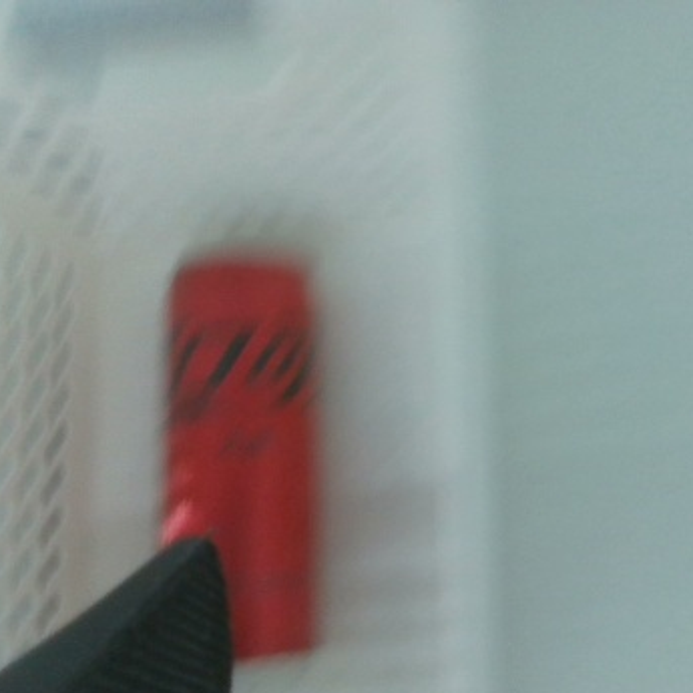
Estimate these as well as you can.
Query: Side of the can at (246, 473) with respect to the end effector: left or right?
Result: The answer is left.
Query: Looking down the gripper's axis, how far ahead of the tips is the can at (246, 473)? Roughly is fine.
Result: I'd say 15 cm.
